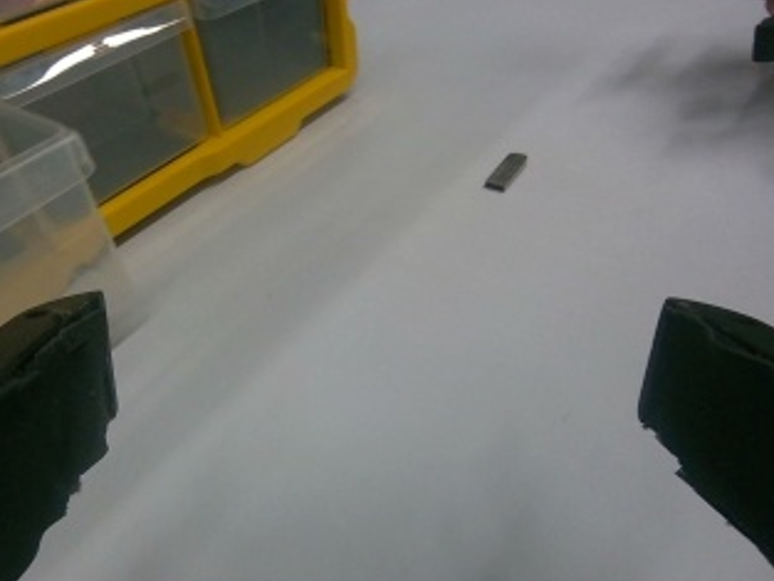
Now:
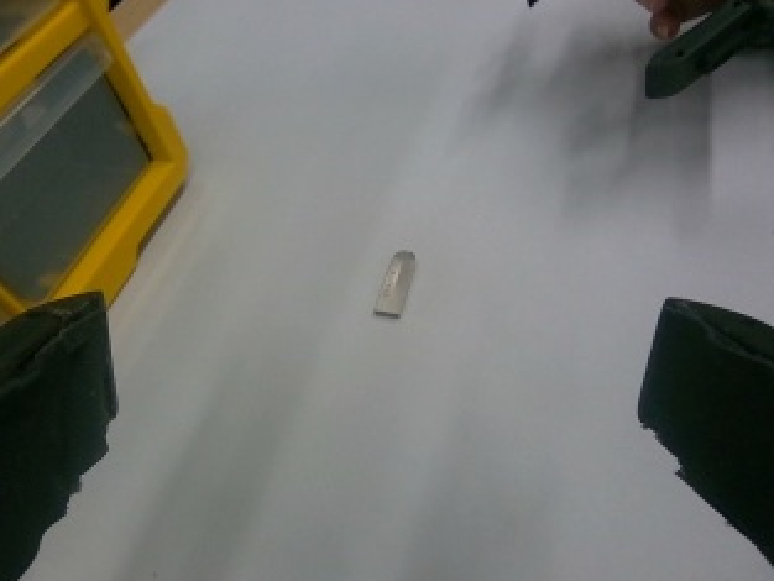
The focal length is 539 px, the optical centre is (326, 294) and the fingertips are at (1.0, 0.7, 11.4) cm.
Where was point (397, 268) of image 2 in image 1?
[510, 162]
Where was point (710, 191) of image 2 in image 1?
out of view
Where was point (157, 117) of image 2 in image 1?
[347, 31]
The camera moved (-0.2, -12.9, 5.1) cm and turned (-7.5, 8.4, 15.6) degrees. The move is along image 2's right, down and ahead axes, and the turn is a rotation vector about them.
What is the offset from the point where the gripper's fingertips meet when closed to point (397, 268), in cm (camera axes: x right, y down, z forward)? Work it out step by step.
Match in image 1: (510, 162)
Lens distortion: small
Corrected for the turn = (510, 162) rotated by (7.5, -8.4, -15.6) degrees = (381, 56)
Shift in y = 56 - 268 = -212 px
Pixels from centre = 56 - 294 = -238 px
Depth = (focal length × move down - pixels from centre × move ahead) / shift = (539 × (-12.9) - (-238) × 5.1) / (-212) = (-6953.1 - (-1213.8)) / (-212) = -5739.3 / (-212) = 27.1 cm
Right of the camera = (x - centre x) × depth / focal length = (397 - 326) × 27.1 / 539 = 3.6 cm
Down from the camera = (y - centre y) × depth / focal length = (268 - 294) × 27.1 / 539 = -1.3 cm
Offset = (right, down, depth) - fingertips = (3.6, -1.3, 27.1) - (1.0, 0.7, 11.4) = (2.6, -2.0, 15.7) cm
If I closed now, would that point be between the fingertips? no
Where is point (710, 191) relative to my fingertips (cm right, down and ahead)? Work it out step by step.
Match in image 1: out of view, so can't triangulate
Estimated depth ≈ 26.6 cm
Right of the camera ≈ 19.2 cm
Down from the camera ≈ -5.2 cm
Offset = (right, down, depth) - fingertips = (19.2, -5.2, 26.6) - (1.0, 0.7, 11.4) = (18.2, -5.9, 15.2) cm
If I closed now, would that point be between the fingertips? no
